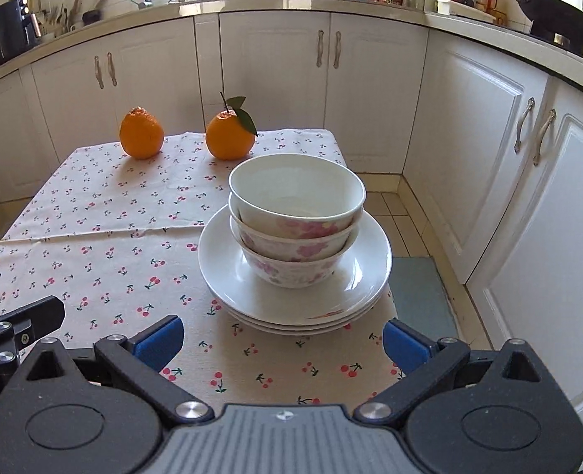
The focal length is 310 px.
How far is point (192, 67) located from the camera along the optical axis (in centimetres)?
97.4

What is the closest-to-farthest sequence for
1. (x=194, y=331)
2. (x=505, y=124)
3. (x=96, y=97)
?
(x=194, y=331), (x=505, y=124), (x=96, y=97)

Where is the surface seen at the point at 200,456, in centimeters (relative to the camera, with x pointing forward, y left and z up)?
(3.9, 1.5, -3.5)

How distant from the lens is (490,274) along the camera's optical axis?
74.2 cm

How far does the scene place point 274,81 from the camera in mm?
1047

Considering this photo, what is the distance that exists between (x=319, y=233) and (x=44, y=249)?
384mm

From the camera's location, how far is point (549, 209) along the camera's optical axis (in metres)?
0.509

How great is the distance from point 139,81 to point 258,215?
1101 millimetres

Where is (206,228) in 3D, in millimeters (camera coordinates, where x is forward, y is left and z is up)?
(303, 85, 8)

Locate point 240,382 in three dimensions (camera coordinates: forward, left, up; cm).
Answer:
(23.4, 4.2, -11.9)

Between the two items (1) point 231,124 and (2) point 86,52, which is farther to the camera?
(2) point 86,52

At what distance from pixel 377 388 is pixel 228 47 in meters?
1.106

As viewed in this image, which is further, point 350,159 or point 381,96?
point 350,159

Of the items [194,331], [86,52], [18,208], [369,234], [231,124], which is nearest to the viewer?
[194,331]

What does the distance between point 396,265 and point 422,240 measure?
0.638 feet

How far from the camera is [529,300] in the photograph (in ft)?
1.883

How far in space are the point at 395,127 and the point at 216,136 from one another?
0.954m

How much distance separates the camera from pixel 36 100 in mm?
913

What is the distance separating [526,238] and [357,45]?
84.3cm

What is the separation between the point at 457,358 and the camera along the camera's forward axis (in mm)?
74

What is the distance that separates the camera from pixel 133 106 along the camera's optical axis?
41.03 inches

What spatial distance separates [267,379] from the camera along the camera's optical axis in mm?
238

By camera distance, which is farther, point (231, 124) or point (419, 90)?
point (419, 90)
